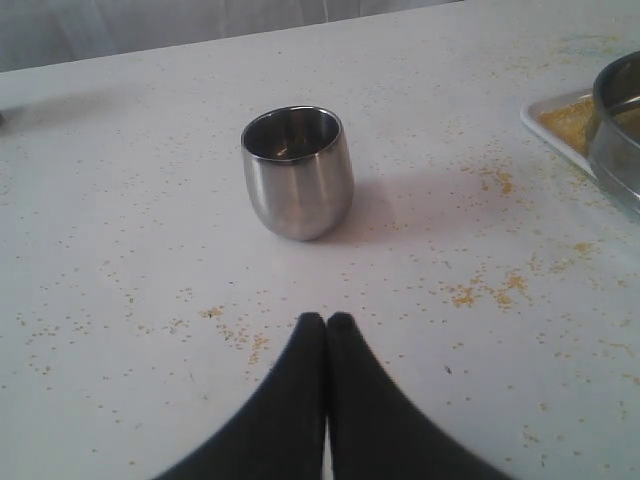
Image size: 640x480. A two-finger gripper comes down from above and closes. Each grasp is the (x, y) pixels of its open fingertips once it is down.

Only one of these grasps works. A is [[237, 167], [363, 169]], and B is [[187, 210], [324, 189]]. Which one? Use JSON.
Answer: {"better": "A", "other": "finger_hits_object"}

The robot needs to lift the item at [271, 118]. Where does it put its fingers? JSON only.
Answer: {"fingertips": [[233, 178], [361, 156]]}

